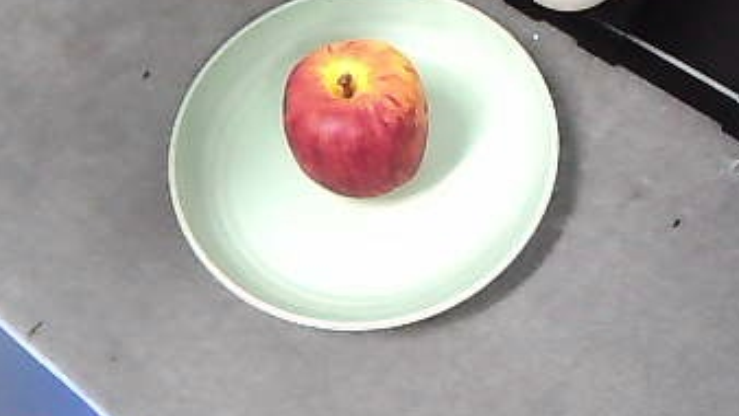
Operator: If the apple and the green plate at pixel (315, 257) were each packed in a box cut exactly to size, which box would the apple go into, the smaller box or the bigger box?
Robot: the smaller box
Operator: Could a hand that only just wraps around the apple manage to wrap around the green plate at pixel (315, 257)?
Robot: no
